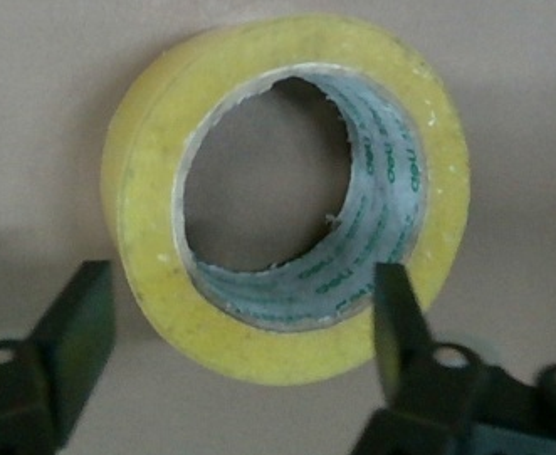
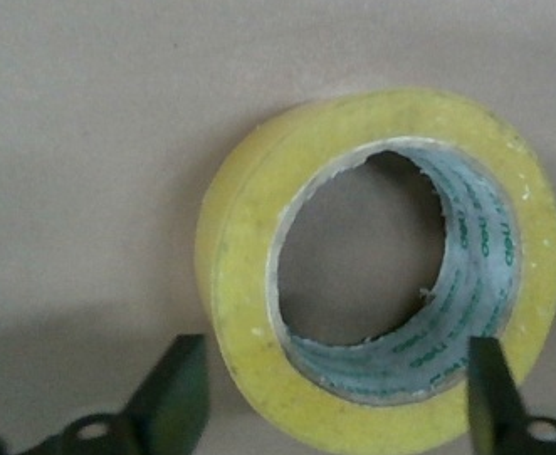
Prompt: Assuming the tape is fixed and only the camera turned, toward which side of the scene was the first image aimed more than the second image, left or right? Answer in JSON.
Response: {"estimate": "right"}

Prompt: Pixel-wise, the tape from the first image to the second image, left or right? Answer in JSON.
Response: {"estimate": "right"}

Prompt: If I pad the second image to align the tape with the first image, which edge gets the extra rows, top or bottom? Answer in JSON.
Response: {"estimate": "bottom"}

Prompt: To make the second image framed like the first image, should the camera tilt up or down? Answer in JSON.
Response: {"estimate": "down"}

